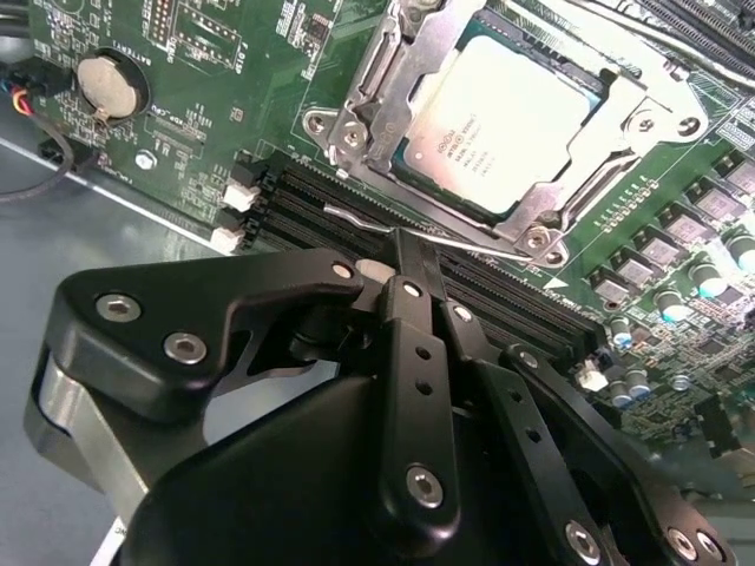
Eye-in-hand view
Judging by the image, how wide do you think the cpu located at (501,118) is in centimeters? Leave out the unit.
4.5
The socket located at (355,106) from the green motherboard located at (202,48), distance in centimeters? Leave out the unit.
5.2
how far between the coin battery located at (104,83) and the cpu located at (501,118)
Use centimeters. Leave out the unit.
12.8
